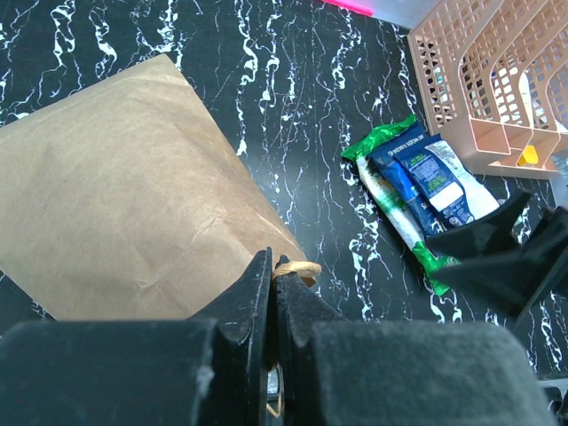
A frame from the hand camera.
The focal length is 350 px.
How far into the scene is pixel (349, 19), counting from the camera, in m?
0.695 meters
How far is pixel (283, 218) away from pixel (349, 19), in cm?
45.5 centimeters
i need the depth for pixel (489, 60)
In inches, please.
25.8 inches
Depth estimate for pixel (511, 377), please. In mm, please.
30 millimeters
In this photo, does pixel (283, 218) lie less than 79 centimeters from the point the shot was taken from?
yes
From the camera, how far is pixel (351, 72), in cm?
65.6 centimeters
